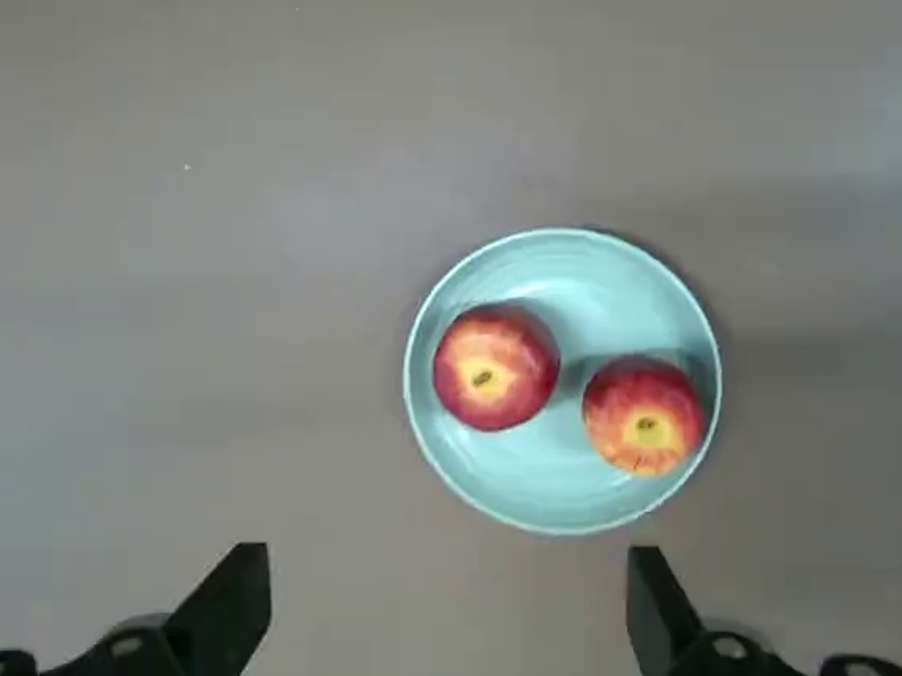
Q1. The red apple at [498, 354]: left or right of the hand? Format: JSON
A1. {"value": "right"}

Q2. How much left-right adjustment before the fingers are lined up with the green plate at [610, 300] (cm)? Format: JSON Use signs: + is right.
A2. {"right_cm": 8.3}

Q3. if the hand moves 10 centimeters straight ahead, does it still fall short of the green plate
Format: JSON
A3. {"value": true}

